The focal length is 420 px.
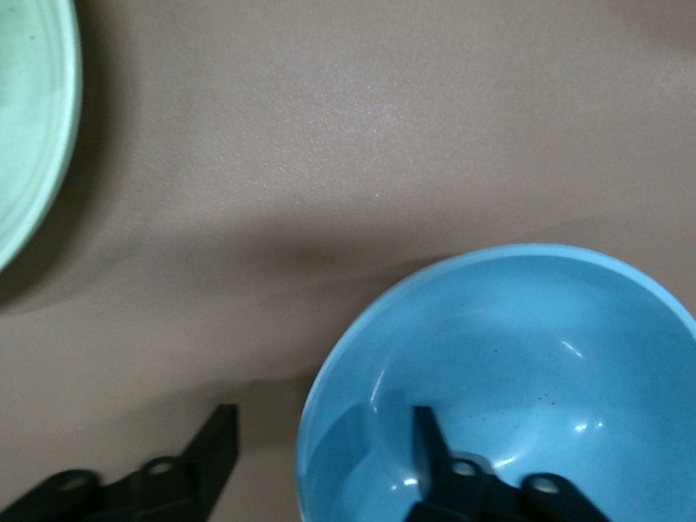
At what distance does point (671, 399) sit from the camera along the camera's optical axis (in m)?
0.141

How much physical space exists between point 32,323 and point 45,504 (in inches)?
3.61

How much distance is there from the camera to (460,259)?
119 mm

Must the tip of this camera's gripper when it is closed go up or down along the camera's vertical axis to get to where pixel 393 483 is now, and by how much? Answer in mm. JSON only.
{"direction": "down", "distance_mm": 22}

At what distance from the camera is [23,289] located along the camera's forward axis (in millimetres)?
161

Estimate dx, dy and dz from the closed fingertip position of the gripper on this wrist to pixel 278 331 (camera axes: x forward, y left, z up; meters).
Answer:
(0.005, 0.019, 0.036)

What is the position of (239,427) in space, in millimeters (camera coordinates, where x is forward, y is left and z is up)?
(175, 46, -68)

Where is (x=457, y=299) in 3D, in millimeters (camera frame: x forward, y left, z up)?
(150, -38, -12)

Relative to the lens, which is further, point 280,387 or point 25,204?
point 280,387

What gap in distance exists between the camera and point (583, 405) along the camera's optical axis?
162 millimetres

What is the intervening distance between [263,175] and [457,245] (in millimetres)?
80

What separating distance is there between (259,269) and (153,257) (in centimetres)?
4.1

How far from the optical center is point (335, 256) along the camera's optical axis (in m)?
0.166

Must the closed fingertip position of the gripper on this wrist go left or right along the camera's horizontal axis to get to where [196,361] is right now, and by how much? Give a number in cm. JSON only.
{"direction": "left", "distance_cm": 5.2}

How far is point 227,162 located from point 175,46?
44mm

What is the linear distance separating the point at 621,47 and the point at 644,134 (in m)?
0.035

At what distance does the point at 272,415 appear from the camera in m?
0.175

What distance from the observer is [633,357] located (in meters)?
0.147

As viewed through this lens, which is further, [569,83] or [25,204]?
[569,83]

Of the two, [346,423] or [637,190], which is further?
[637,190]

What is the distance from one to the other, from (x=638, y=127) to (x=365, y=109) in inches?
4.31

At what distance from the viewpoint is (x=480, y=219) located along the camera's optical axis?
167mm

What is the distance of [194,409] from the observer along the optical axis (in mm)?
172

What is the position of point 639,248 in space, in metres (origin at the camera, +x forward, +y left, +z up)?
(0.175, -0.121, 0.007)

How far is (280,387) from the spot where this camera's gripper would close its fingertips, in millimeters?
24
